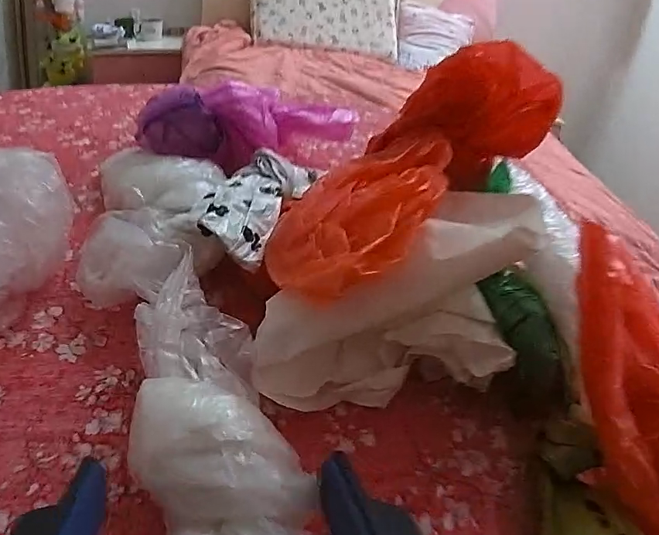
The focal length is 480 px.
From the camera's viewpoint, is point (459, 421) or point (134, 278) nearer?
point (134, 278)

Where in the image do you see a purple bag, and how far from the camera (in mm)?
(218, 120), 237 mm

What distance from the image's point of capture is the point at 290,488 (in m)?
0.105

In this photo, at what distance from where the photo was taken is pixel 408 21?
2.098 meters

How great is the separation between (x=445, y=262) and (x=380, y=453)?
2.63 inches

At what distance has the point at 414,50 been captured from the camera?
83.03 inches

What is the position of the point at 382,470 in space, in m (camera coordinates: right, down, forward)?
(0.020, 0.066, 0.148)

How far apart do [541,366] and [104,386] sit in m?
0.158

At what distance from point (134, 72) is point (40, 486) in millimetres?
2053

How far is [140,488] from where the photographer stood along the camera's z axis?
0.119 meters

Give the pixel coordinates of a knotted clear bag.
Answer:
(210,453)

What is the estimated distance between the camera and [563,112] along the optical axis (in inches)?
108.64

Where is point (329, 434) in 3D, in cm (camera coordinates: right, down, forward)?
(0.1, 5.6, 15.5)

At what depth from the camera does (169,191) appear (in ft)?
0.613

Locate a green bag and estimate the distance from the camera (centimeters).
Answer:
(527, 322), 17.2 centimeters

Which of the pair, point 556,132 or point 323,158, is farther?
point 556,132

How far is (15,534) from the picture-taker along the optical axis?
0.204 ft

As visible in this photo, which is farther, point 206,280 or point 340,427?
point 206,280

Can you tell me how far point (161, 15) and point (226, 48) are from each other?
24.50 inches

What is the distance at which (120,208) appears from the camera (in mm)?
190
